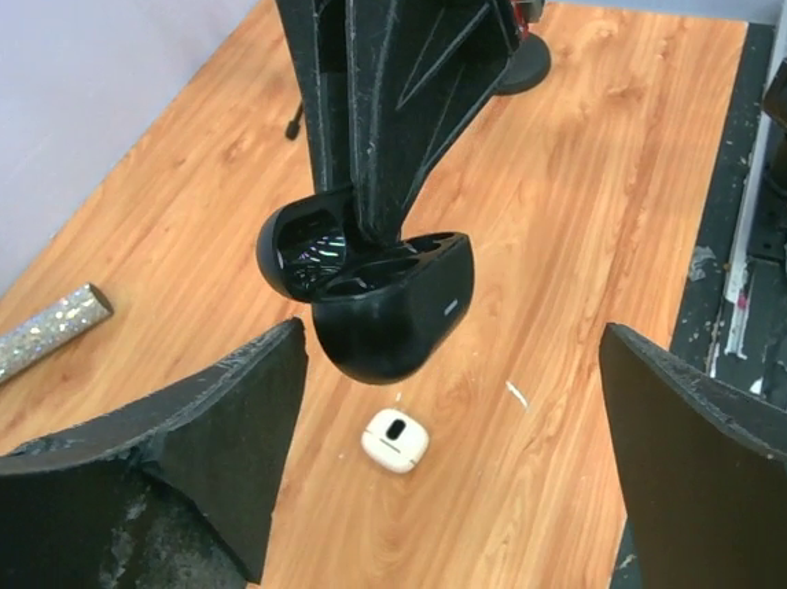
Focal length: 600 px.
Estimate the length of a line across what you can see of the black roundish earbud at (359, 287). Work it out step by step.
Real size ≈ 5.0 cm
Edge pixels: (257, 248), (455, 325)
Size in pixels = √((455 - 257)² + (325 - 248)²) = 212 px
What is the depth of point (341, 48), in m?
0.169
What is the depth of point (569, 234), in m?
0.600
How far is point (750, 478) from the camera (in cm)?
7.4
